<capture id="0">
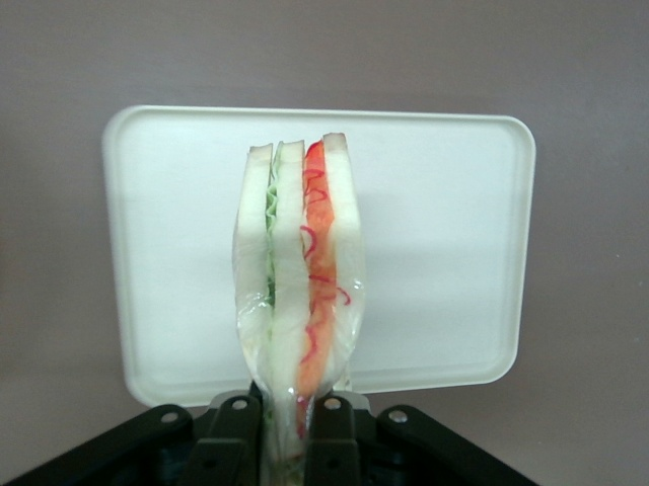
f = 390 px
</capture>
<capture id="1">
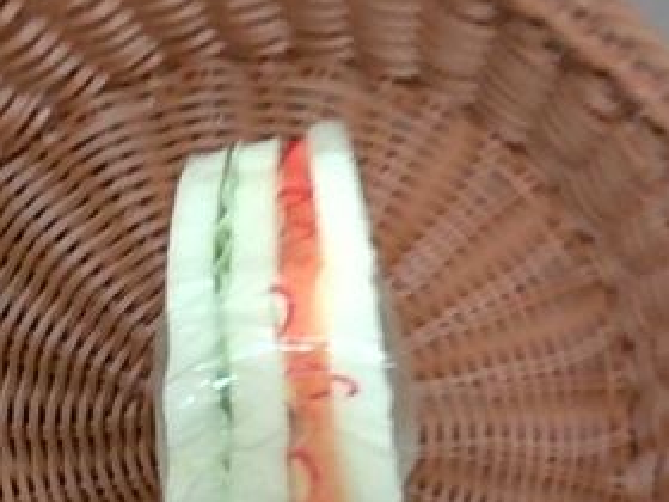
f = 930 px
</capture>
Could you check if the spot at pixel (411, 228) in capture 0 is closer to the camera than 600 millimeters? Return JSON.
{"result": true}

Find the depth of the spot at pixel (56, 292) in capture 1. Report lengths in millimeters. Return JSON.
{"result_mm": 286}

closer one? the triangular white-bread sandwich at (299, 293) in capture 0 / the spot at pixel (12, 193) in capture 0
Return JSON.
{"result": "triangular white-bread sandwich at (299, 293) in capture 0"}

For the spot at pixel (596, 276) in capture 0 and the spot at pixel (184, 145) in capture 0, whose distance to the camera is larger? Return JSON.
{"result": "spot at pixel (596, 276) in capture 0"}

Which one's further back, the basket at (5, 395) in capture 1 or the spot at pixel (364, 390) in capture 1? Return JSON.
{"result": "basket at (5, 395) in capture 1"}

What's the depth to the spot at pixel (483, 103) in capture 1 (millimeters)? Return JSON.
{"result_mm": 271}

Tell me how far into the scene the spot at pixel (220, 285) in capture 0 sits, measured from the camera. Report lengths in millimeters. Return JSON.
{"result_mm": 356}

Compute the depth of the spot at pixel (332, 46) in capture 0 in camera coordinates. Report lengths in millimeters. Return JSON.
{"result_mm": 335}

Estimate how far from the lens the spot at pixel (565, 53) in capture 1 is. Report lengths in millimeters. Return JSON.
{"result_mm": 241}

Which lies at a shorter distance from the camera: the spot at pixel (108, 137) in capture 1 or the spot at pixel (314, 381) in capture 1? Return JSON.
{"result": "spot at pixel (314, 381) in capture 1"}

